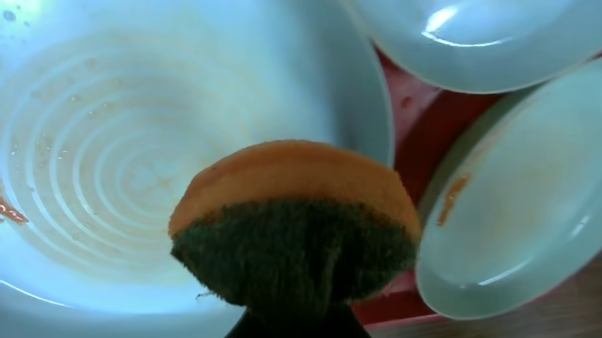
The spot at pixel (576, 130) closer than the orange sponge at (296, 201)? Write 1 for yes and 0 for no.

0

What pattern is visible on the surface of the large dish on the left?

Concentric rings

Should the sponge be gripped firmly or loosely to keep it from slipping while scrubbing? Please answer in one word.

Firmly

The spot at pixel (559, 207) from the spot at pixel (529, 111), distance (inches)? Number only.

4.0

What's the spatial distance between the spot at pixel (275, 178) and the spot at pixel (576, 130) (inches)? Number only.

8.2

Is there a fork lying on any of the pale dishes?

No, there is no fork visible on any of the dishes.

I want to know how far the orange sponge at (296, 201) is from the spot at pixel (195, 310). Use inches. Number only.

5.1

